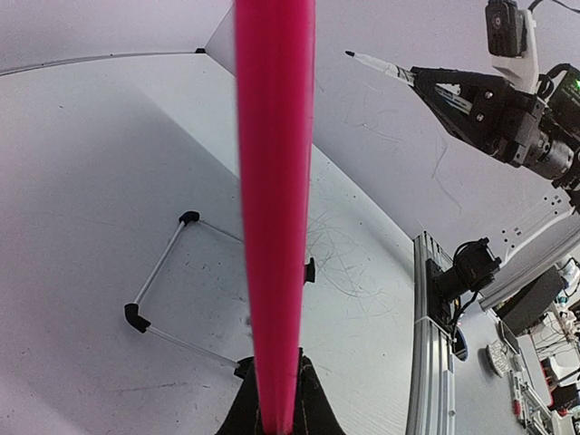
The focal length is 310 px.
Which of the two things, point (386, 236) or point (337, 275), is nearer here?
point (337, 275)

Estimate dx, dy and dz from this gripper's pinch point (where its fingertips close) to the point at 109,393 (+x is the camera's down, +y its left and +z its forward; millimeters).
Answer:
(80, 125, 78)

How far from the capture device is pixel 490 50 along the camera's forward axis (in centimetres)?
21.2

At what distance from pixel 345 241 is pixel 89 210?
15.61 inches

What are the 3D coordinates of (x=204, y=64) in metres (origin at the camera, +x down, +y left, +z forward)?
(-0.335, 0.178, 0.636)

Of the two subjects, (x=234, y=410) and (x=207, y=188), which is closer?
(x=234, y=410)

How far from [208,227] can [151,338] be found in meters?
0.152

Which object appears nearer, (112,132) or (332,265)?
(112,132)

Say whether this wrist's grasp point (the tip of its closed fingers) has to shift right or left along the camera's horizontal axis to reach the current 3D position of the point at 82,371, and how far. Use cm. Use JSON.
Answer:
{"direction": "left", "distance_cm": 14.5}

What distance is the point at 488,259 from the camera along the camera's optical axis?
0.490 m

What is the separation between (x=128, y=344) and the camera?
0.679 ft

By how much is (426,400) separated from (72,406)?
429 millimetres

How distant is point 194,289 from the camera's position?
28.1 centimetres

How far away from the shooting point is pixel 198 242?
322mm

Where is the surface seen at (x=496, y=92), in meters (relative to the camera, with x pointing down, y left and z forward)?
(-0.098, -0.176, 0.199)

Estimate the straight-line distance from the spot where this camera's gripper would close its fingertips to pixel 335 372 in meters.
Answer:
0.266

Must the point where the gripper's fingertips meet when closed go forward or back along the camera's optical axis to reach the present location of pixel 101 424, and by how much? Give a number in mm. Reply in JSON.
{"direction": "forward", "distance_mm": 59}

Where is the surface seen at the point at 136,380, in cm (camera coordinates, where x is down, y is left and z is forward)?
(12.7, 11.0, 19.2)

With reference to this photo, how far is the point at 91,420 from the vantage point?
0.150 m

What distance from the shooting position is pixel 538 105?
17.9 cm

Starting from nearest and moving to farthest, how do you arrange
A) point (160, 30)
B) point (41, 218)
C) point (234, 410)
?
point (234, 410) → point (41, 218) → point (160, 30)

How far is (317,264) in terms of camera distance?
1.408 feet

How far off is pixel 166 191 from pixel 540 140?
1.313ft

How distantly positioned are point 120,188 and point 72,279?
0.395 ft

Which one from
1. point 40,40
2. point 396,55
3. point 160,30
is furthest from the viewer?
point 396,55

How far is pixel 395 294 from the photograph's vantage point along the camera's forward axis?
504 millimetres

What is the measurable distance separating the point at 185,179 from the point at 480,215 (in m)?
0.676
